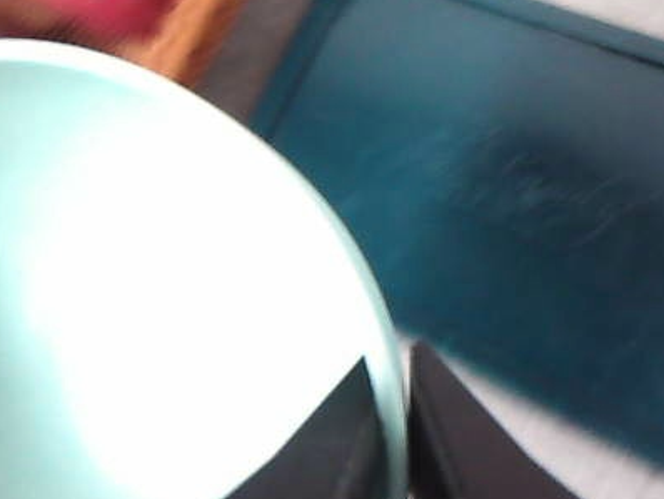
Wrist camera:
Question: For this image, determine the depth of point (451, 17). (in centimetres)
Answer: 33.7cm

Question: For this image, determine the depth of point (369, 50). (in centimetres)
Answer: 34.7cm

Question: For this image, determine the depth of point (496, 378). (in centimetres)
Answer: 30.0cm

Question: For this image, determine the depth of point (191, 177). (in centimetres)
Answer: 14.9cm

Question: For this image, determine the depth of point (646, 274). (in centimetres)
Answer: 29.0cm

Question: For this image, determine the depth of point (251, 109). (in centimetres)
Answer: 36.3cm

